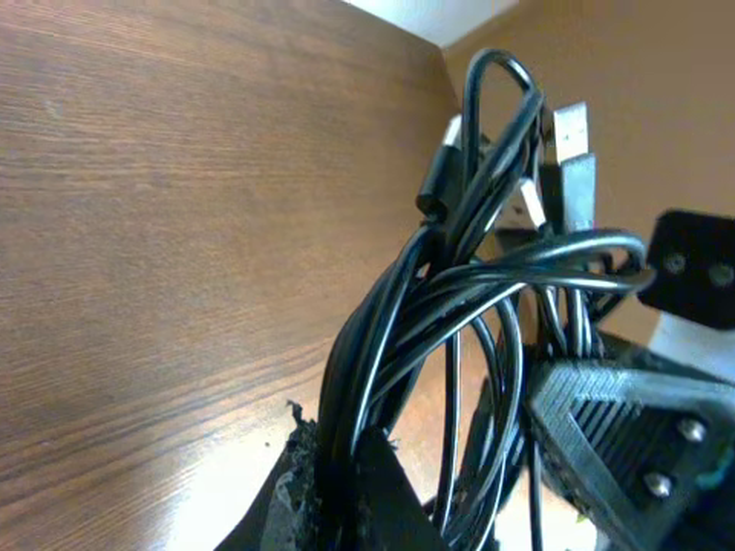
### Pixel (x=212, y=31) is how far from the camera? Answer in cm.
43.1

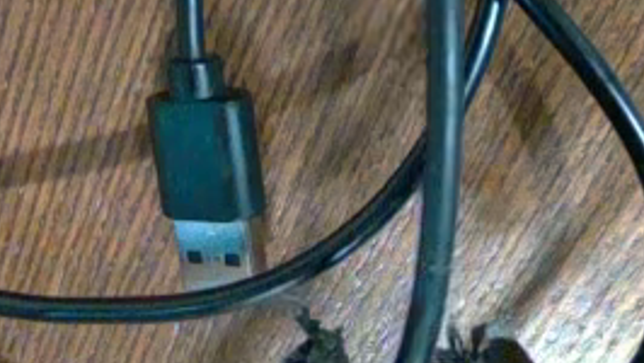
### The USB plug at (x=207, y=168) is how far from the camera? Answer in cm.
10.7

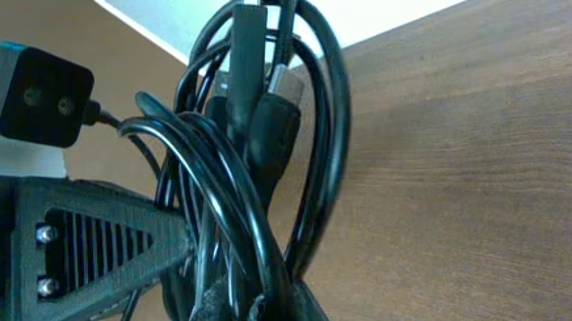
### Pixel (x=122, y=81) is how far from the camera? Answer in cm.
93.6

